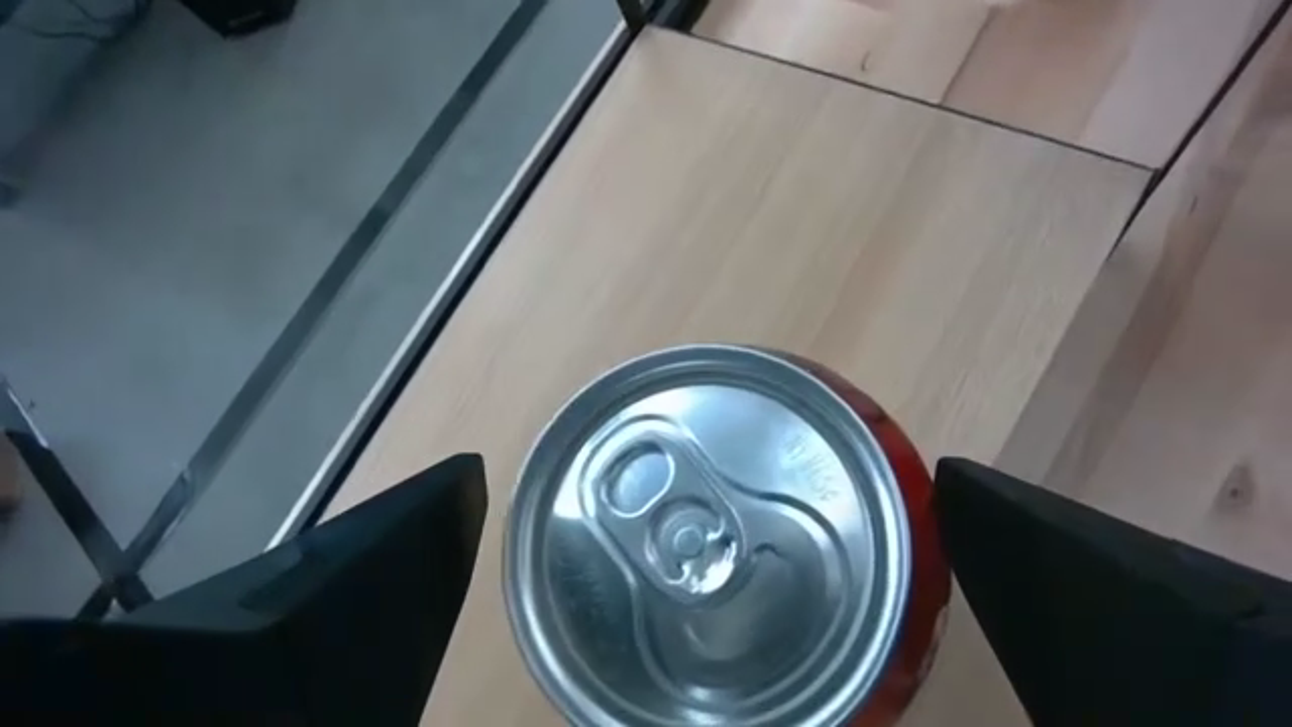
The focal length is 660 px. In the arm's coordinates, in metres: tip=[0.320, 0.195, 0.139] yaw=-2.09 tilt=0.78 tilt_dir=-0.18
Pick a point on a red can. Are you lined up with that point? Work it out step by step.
Red can: at (705, 546)
Spot straight below the gripper: (712, 483)
Offset right in the image ≈ 0.004 m
Offset up in the image ≈ -0.013 m
Image right, in the arm's axes = (cos(yaw), sin(yaw)) = (cos(-2.09), sin(-2.09)) = (-0.496, -0.868)
Image up, in the arm's axes = (-sin(yaw), cos(yaw)) = (0.868, -0.496)
Move = offset right × image right + offset up × image up = 0.004 × (-0.496, -0.868) + (-0.013) × (0.868, -0.496) = (-0.013, 0.003) m
Goal = tip + move = (0.320, 0.195) + (-0.013, 0.003) = (0.307, 0.198) m
Distance to move = √((-0.013)² + 0.003²) = 0.013 m
Lined up (within 0.02 m)? 0.013 < 0.02, so yes
